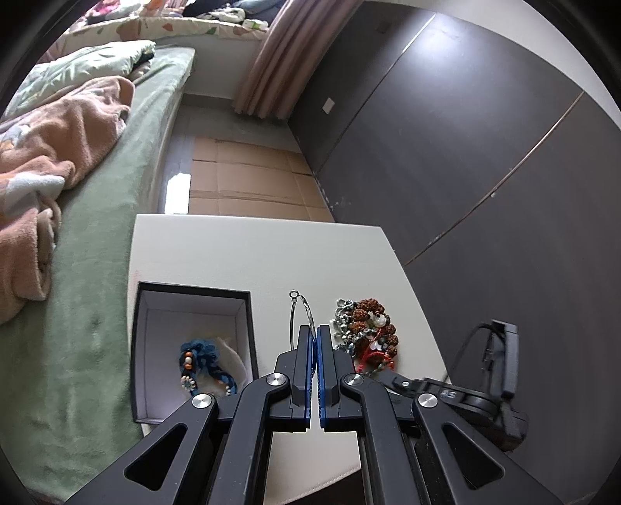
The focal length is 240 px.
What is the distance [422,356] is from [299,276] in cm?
24.5

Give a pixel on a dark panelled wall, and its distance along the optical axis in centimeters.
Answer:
(465,155), 59.7 centimeters

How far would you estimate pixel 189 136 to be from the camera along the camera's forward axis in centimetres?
106.3

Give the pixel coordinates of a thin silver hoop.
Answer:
(294, 310)

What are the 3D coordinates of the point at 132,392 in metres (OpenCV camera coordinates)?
(-0.134, 0.091, 0.123)

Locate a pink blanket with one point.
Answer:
[58,135]

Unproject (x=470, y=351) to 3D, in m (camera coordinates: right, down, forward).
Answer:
(0.509, 0.260, 0.613)

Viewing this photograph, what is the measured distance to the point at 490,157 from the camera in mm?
523

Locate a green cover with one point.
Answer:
[96, 272]

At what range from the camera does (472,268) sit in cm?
62.4

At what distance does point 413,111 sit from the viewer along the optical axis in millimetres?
737

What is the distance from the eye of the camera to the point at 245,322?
20.7 cm

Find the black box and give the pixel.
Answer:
(194, 289)

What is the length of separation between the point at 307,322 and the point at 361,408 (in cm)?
23.1

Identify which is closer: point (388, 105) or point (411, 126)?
point (411, 126)

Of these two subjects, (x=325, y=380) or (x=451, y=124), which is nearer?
(x=325, y=380)

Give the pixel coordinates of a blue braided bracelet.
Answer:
(200, 363)

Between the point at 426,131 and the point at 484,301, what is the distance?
631mm

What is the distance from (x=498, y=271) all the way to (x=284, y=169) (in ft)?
3.80

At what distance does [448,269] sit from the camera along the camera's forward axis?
27.42 inches

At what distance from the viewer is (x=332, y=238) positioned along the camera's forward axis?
40.3 centimetres

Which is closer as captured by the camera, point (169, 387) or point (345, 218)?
point (169, 387)

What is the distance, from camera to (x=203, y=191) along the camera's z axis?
91.7cm
